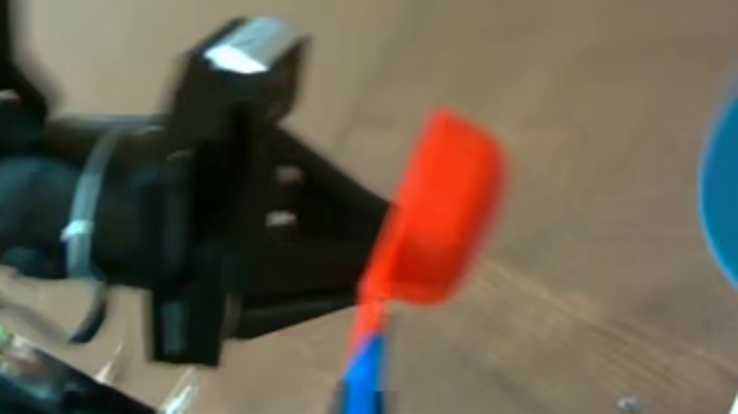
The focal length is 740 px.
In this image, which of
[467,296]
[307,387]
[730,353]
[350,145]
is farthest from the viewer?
[350,145]

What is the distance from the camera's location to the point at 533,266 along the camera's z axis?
1.781 feet

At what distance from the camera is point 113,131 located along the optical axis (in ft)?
0.788

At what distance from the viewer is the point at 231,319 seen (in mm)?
241

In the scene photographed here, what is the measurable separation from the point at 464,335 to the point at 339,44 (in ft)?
1.722

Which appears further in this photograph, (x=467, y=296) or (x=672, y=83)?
(x=467, y=296)

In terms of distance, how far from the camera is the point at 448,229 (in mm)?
208

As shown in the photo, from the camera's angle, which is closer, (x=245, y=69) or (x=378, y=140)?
(x=245, y=69)

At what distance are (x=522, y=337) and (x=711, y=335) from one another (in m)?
0.136

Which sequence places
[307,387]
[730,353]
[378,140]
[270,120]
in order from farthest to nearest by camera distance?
1. [378,140]
2. [307,387]
3. [730,353]
4. [270,120]

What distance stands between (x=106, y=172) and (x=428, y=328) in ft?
1.362

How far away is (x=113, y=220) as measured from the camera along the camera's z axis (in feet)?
0.732

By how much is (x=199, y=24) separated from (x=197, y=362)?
2.391 ft

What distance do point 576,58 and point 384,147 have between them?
0.925ft

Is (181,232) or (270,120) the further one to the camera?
(270,120)

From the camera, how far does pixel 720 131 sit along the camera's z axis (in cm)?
33.1

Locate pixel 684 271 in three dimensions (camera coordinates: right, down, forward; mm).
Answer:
(175, 36, 434)

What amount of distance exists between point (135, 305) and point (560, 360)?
656 millimetres

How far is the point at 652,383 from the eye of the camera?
0.411m

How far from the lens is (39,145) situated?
23.3 centimetres

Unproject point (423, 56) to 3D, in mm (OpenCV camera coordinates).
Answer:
(65, -185, 925)

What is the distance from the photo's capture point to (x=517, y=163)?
2.065 feet

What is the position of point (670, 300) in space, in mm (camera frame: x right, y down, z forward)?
(167, 52, 432)
